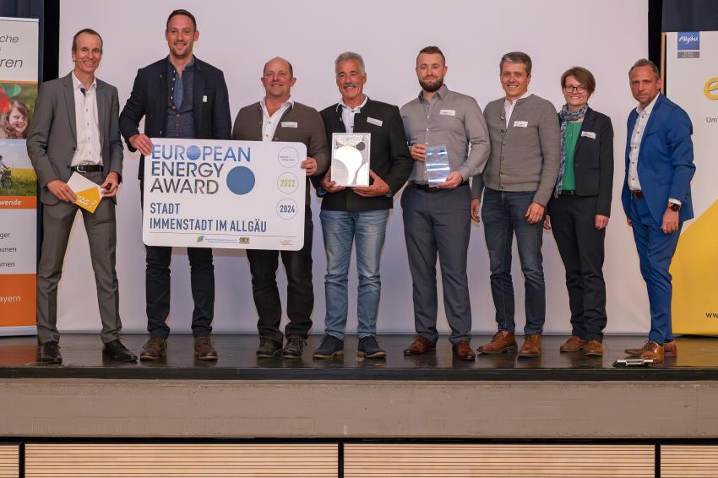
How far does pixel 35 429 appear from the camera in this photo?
367 cm

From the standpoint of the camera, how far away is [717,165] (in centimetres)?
534

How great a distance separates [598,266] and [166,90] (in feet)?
8.45

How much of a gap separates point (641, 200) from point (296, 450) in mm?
2316

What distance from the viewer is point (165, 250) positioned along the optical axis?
4.12 m

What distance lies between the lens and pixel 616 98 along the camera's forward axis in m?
5.57

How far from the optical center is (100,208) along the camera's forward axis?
13.1ft

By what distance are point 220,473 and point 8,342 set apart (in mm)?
2044

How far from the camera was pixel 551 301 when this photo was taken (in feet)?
18.2

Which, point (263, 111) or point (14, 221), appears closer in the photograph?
point (263, 111)

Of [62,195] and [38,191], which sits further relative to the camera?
[38,191]

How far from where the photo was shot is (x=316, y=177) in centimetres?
420

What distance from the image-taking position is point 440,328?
5.59 m

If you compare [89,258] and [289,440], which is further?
[89,258]

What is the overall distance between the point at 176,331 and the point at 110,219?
1.70m

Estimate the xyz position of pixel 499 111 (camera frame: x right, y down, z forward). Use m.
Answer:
(0.80, -0.73, 4.34)

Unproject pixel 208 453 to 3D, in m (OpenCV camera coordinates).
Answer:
(-0.74, 1.05, 3.74)

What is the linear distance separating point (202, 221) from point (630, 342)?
9.57ft

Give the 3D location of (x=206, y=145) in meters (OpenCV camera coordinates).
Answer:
(-0.81, -0.50, 4.07)

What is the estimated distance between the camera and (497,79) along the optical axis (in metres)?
5.60

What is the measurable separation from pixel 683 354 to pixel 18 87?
4.61 meters
